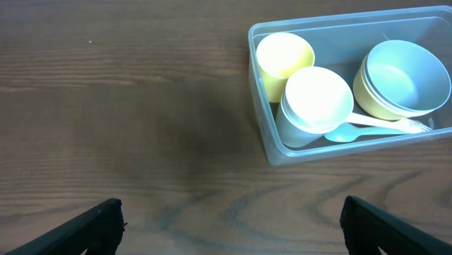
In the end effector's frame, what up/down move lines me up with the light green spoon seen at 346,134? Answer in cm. down 9.1
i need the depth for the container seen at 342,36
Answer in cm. 34.5
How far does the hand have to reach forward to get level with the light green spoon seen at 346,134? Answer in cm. 24.1
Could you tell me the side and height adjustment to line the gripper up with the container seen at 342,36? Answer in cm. right 17.4; up 4.4
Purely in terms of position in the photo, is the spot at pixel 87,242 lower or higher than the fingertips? lower
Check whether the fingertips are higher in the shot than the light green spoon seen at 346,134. no
